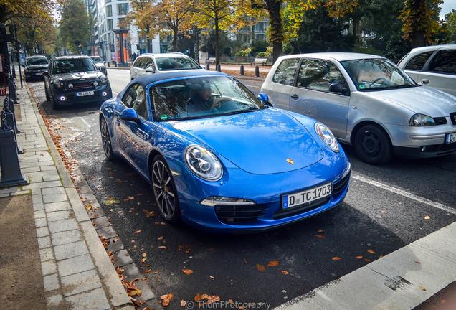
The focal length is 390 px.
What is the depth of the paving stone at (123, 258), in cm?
356.6
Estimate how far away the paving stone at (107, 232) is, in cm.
410.9
